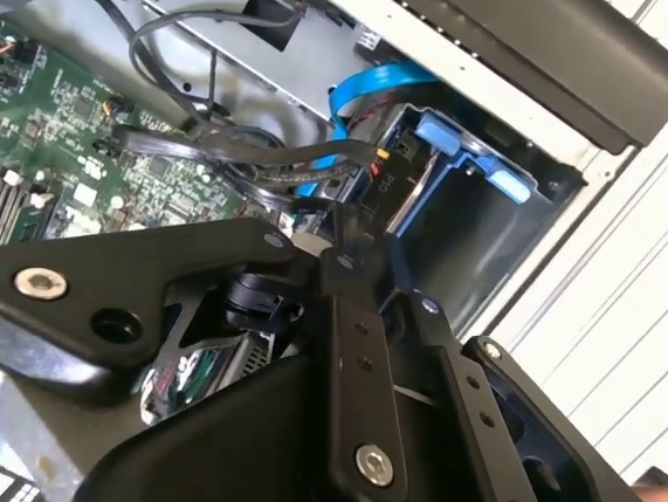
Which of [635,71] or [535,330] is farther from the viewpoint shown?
[535,330]

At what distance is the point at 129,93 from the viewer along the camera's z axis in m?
0.314

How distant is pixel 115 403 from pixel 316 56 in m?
0.188

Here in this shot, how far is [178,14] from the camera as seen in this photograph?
214 mm

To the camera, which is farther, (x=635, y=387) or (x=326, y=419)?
(x=635, y=387)

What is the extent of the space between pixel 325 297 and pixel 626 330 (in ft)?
1.090

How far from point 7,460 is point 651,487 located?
692mm

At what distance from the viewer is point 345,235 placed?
0.462ft

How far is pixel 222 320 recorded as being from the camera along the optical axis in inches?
4.10

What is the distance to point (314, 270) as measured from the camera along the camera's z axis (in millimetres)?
121

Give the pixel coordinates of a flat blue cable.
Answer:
(376, 78)

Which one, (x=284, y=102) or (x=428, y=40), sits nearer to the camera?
(x=428, y=40)

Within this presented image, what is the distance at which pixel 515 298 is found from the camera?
175 mm

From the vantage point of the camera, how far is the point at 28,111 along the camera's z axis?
1.024 feet

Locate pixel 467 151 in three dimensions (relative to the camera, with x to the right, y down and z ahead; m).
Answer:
(0.056, -0.042, 0.195)

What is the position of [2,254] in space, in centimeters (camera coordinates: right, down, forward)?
(-5.0, 0.1, 7.1)

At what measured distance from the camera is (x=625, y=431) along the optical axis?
0.372 m

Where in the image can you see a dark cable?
(217, 143)
